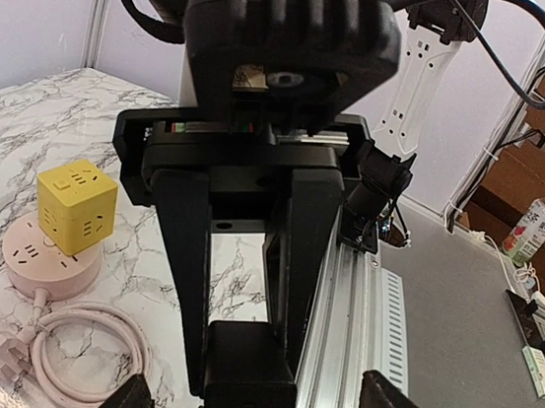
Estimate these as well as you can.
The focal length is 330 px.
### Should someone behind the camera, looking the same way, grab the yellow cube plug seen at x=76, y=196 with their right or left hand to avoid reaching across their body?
Left.

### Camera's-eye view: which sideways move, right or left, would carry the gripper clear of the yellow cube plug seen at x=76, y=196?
Right.

